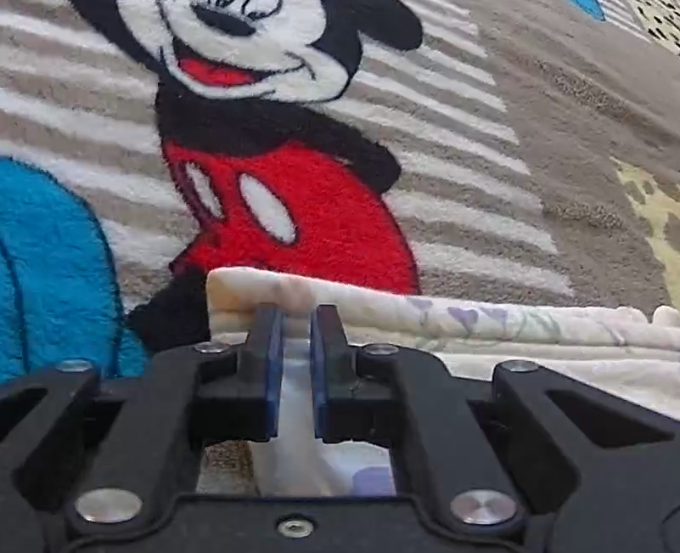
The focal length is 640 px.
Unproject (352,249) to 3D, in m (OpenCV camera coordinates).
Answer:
(0.004, -0.009, 0.206)

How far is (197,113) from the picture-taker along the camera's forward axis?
209mm

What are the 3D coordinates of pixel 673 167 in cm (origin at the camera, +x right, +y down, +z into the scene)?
(23.0, -6.6, 38.8)

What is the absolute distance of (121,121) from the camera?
0.626 ft

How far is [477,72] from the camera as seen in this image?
1.059 feet

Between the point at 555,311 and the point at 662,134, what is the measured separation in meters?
0.28

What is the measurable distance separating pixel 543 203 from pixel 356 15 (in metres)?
0.13

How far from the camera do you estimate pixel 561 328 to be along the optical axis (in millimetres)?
205

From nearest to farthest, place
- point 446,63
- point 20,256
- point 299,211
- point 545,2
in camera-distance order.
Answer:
point 20,256 < point 299,211 < point 446,63 < point 545,2

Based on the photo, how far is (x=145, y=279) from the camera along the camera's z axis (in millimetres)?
162

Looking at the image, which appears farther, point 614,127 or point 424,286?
point 614,127

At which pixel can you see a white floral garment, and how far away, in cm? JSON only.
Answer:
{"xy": [591, 349], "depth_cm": 20.7}

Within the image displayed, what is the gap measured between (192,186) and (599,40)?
0.43m

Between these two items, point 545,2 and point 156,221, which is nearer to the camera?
point 156,221

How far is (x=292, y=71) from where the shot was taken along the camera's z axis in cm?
24.7

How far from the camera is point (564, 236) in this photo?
27.1cm

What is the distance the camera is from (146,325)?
15.4 centimetres

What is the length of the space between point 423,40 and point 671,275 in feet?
0.59
